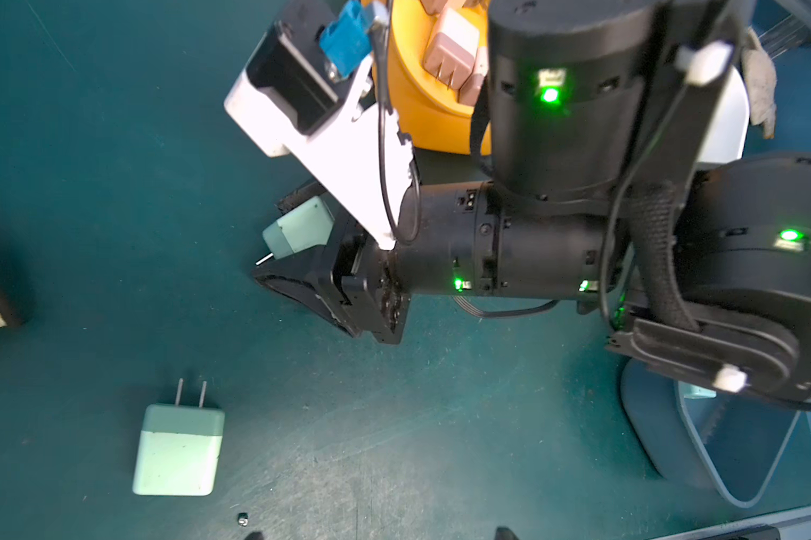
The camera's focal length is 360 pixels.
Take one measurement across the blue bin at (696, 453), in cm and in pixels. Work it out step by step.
Real span ≈ 16.2 cm
Edge pixels: (627, 414), (778, 462)
Span in the image = √((778 - 627)² + (462 - 414)²) = 158 px
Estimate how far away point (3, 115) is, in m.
0.207
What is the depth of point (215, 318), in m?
0.236
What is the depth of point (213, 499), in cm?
22.4
